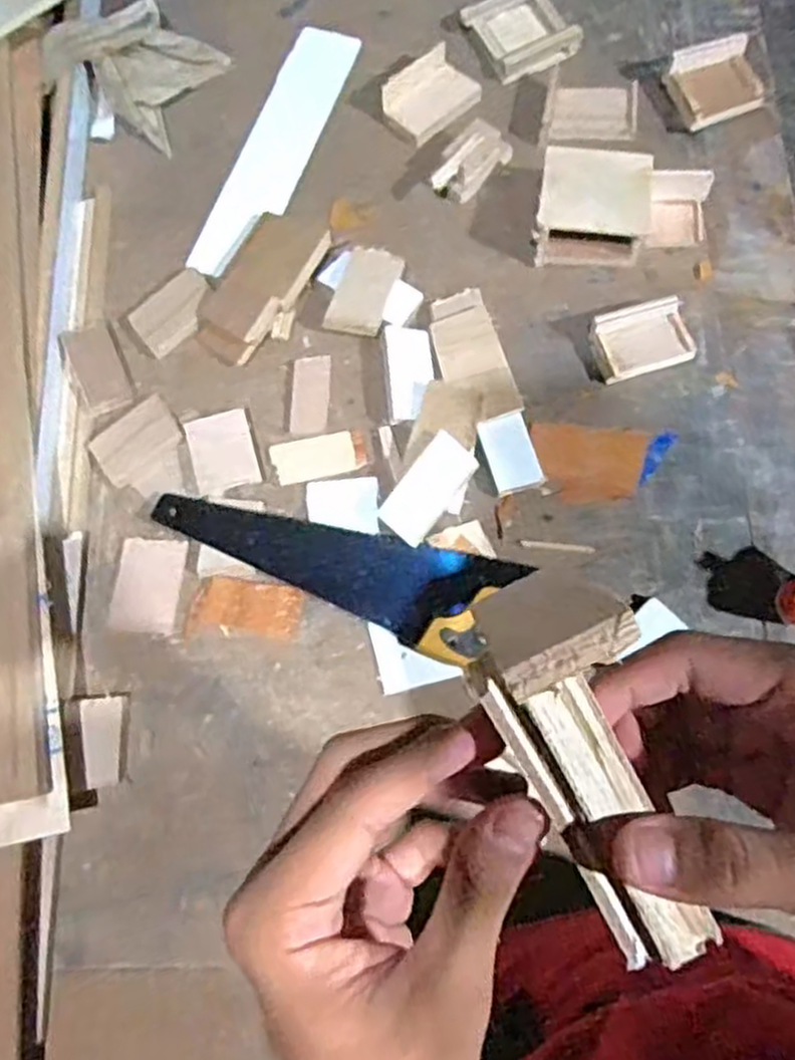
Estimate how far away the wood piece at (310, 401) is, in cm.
77.5
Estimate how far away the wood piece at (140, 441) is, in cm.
76.1
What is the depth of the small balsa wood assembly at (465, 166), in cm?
81.9
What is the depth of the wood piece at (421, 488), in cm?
72.1
